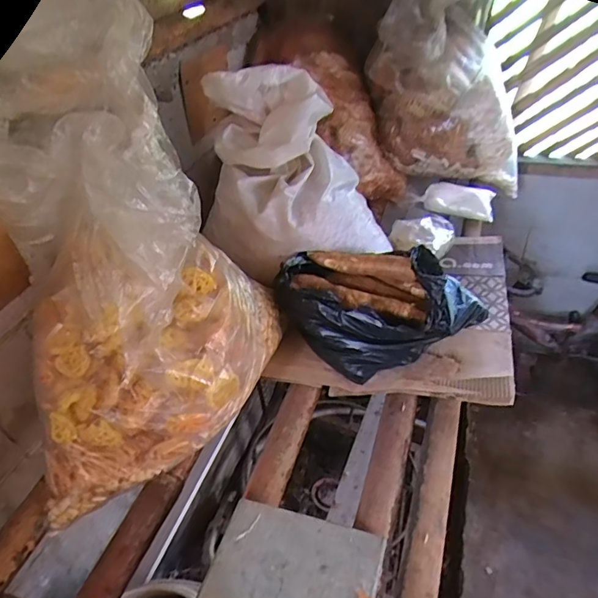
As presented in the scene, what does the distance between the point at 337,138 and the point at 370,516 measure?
0.884 m

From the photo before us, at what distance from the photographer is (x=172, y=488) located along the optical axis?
2.358 feet

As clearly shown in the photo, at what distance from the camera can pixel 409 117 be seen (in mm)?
1184

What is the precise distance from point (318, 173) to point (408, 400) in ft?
1.477

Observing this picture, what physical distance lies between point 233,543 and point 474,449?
4.187 feet

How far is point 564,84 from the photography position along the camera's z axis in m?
1.138

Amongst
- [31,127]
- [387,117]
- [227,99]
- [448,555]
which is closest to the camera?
[31,127]

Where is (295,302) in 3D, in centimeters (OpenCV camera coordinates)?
(-0.7, 0.7, 82.5)

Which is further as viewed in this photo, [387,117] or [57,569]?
[387,117]

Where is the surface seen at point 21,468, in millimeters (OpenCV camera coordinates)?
(-474, 288, 820)

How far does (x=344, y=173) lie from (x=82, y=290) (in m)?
0.572

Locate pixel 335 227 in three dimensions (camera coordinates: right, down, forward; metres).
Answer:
(0.071, -0.136, 0.922)

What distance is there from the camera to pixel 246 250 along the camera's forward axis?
914mm

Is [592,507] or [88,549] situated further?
[592,507]

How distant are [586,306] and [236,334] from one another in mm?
1586

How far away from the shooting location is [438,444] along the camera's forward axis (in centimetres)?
70.5

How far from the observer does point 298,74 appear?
0.902 metres

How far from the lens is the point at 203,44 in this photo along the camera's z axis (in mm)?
1090

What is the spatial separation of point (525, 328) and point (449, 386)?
1006 mm

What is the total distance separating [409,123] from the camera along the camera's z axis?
1.181m

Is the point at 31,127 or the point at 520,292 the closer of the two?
the point at 31,127

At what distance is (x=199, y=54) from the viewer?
3.560 ft

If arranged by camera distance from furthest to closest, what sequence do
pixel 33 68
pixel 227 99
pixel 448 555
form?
pixel 448 555, pixel 227 99, pixel 33 68
